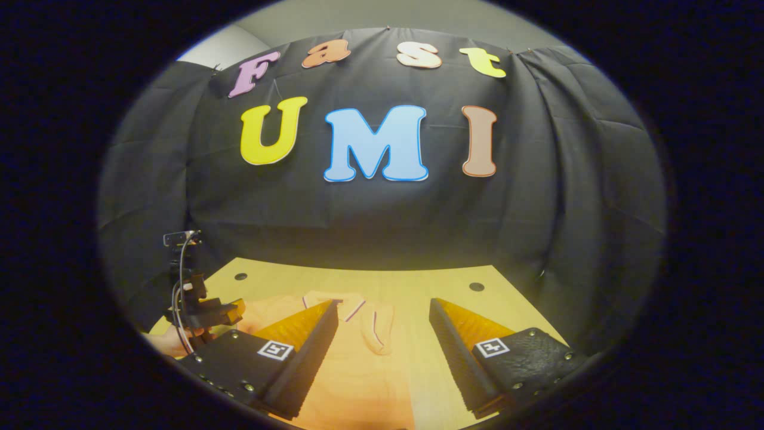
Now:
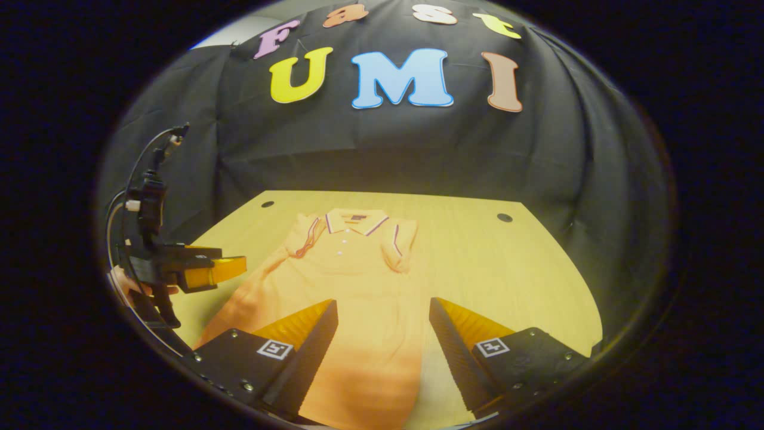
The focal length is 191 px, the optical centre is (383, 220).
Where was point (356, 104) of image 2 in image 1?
[327, 176]
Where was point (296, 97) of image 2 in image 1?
[266, 160]
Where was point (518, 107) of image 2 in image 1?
[491, 171]
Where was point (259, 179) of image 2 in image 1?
[230, 242]
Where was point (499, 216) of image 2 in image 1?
[471, 286]
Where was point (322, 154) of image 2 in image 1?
[293, 227]
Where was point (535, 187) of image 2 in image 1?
[505, 248]
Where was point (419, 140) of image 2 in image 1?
[391, 216]
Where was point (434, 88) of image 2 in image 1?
[410, 159]
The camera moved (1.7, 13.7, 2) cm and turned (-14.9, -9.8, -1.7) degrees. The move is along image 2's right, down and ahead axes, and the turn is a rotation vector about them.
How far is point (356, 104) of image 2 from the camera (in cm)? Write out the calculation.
In image 1: (327, 176)
Lens distortion: too large to triangulate
Depth by eye ≈ 57.6 cm
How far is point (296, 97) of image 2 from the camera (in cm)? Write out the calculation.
In image 1: (266, 160)
Lens distortion: too large to triangulate
Depth by eye ≈ 56.9 cm
